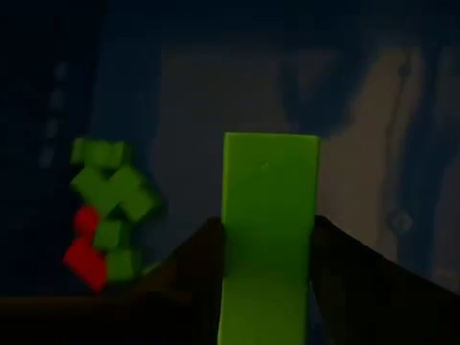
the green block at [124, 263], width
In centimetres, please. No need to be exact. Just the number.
3

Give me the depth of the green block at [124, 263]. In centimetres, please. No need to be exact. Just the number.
33

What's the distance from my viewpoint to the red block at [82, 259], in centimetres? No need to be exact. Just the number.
34

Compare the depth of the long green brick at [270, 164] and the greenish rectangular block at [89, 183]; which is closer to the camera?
long green brick

